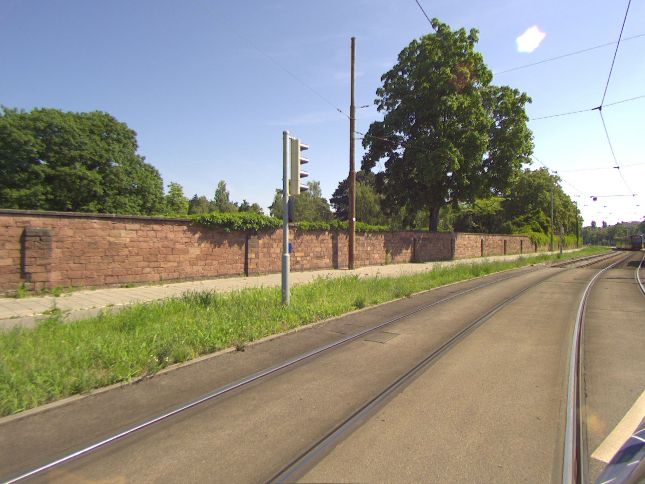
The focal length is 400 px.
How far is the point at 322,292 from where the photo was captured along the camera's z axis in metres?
9.56

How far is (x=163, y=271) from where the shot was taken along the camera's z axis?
12503mm

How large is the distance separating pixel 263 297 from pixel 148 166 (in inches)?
1974

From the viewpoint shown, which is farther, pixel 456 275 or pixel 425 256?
pixel 425 256

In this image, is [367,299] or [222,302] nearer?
[222,302]

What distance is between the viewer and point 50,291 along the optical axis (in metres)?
10.1

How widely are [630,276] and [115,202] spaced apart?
1830 inches

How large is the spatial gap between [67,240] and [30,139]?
134ft

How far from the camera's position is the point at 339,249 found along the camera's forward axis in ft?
63.8

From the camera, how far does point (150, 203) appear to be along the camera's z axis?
2009 inches

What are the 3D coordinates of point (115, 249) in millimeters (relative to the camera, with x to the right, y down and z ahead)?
(-5915, 218, 11409)

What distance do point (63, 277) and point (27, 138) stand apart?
134 ft

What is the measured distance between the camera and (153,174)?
2060 inches

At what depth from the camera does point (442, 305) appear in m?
9.47

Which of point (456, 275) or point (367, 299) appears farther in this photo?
point (456, 275)

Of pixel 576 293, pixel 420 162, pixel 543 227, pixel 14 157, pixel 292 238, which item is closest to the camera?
pixel 576 293

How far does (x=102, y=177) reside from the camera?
1755 inches

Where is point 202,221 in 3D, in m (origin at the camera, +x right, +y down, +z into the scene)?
(-3.94, -0.65, 13.19)

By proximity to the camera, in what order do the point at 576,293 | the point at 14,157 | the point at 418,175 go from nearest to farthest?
1. the point at 576,293
2. the point at 418,175
3. the point at 14,157

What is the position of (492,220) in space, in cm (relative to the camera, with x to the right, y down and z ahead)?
(3315, -402, 7780)

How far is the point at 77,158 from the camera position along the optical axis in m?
43.4

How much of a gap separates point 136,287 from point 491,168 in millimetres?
26004

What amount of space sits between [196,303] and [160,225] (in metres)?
5.59
